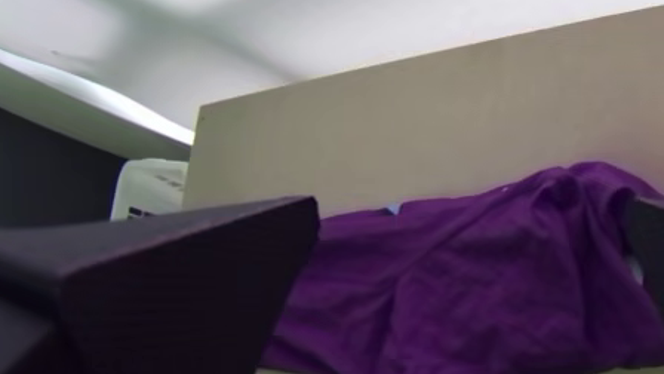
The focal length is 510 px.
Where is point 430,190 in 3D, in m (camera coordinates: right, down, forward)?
(0.099, 0.004, 0.512)

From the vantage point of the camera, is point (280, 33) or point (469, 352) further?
point (280, 33)

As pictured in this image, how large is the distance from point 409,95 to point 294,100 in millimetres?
212

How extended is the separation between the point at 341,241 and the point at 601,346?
0.986 feet

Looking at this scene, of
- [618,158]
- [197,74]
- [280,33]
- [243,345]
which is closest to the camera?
[243,345]

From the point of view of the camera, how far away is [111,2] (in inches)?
27.74

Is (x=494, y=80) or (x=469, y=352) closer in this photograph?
(x=469, y=352)

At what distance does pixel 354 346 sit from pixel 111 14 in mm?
615

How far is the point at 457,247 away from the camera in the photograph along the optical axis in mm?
404

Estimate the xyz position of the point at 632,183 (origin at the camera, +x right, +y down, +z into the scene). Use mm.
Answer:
(218, 4, 330)

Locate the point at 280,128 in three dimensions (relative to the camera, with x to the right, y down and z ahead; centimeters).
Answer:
(-7.3, -8.0, 72.2)

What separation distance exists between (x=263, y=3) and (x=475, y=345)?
0.50m

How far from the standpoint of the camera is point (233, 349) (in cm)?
8.5

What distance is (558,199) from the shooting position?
340mm

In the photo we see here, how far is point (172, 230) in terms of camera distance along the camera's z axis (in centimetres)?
7.3

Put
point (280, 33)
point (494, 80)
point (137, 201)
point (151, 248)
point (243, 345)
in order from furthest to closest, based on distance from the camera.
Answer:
1. point (137, 201)
2. point (280, 33)
3. point (494, 80)
4. point (243, 345)
5. point (151, 248)

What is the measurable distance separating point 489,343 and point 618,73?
257 mm

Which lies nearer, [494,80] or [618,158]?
[618,158]

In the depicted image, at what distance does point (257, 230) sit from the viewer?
0.295 ft

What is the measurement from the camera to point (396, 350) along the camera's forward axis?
45.0cm

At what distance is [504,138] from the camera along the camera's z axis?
459 millimetres

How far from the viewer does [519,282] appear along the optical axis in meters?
0.36

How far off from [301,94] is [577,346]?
0.50 m
